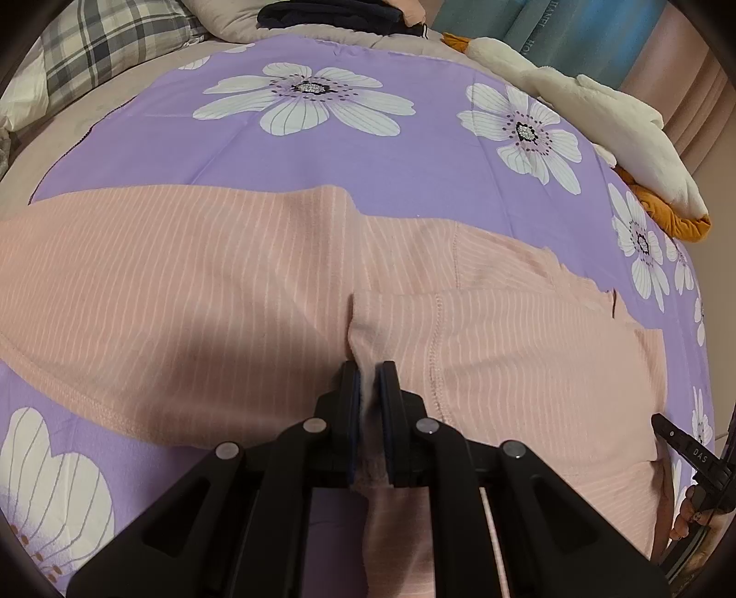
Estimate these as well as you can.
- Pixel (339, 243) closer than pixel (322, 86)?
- yes
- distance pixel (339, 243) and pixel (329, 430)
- 8.7 cm
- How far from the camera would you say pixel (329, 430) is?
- 7.6 cm
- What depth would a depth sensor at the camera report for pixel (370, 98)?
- 28.0 cm
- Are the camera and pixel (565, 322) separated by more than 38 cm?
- no
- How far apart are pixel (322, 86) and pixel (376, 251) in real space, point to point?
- 26.9 cm
